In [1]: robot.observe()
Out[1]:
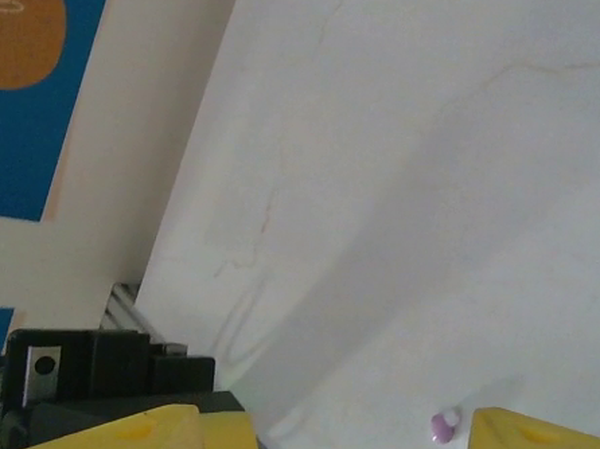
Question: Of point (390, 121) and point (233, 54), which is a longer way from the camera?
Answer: Point (233, 54) lies farther out.

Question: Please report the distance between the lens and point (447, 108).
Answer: It's about 43.7 cm away.

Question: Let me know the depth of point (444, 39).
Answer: I'd say 44.9 cm.

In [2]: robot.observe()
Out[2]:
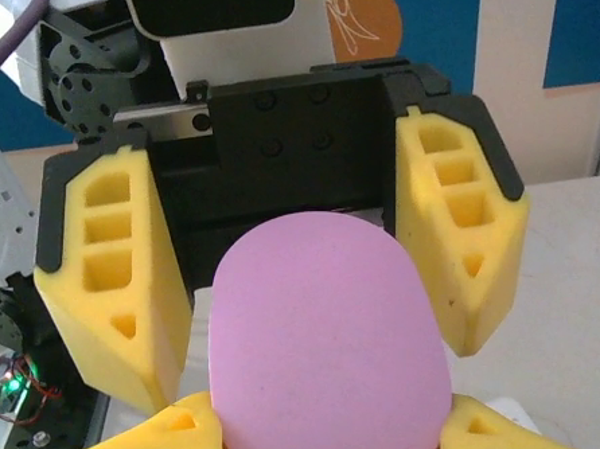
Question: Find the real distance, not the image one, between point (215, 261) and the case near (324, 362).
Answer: It's about 9.1 cm.

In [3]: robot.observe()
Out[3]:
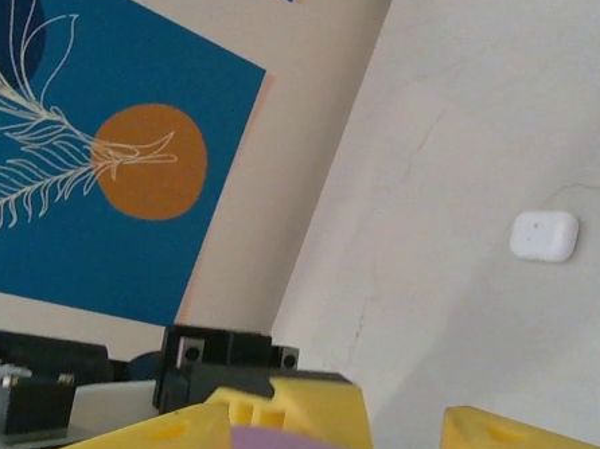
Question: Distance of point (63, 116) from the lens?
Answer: Around 68.8 cm.

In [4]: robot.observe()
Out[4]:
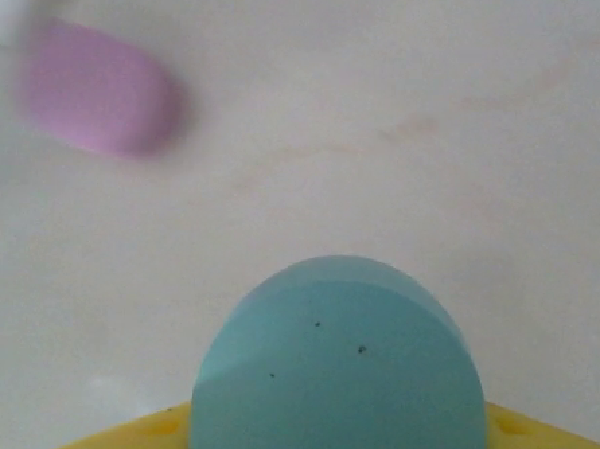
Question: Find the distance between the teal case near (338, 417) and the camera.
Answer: I'd say 6.8 cm.

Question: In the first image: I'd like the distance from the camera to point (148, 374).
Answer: 18.0 cm or so.

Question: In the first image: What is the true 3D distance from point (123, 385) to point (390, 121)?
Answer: ~36.6 cm

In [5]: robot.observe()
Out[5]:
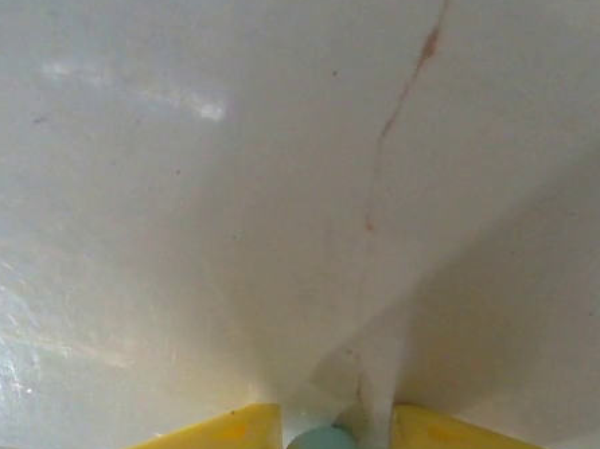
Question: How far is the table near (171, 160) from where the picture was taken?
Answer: About 6.6 cm from the camera.

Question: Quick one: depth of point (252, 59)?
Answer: Roughly 5.6 cm.

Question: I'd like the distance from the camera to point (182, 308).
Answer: Looks like 8.1 cm.

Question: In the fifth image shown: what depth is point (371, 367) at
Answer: Somewhere near 8.2 cm.

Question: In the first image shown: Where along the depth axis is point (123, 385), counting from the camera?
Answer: 17.2 cm, roughly.

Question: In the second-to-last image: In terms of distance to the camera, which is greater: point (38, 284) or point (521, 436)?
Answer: Point (38, 284), by depth.

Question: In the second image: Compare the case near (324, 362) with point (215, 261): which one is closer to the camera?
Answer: The case near (324, 362), by the look of it.

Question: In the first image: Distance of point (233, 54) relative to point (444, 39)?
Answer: About 30.3 cm apart.

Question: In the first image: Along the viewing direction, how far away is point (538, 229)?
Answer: I'd estimate 36.8 cm.

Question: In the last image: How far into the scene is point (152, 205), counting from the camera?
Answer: 7.0 cm from the camera.

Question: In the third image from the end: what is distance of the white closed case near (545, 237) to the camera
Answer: 43.8 cm, roughly.

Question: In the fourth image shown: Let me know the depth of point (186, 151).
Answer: Maybe 19.7 cm.

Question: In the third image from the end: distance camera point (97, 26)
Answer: 68.6 cm or so.

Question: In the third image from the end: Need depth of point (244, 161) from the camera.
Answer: About 80.8 cm from the camera.

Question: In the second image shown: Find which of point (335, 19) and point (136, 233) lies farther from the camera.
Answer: point (335, 19)

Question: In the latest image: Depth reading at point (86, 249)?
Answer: The camera is 7.7 cm from point (86, 249).

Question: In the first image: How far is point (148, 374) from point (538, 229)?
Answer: Roughly 29.5 cm.

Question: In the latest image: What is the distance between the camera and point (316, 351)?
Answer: Looks like 8.2 cm.

